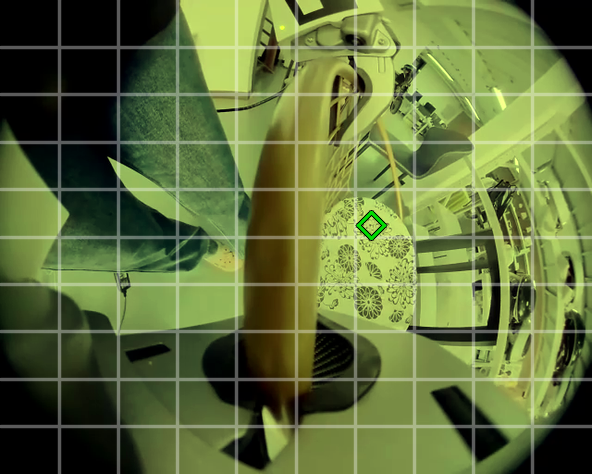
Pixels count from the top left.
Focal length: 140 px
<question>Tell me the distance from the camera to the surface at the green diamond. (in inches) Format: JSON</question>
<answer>{"answer_in": 14.8}</answer>
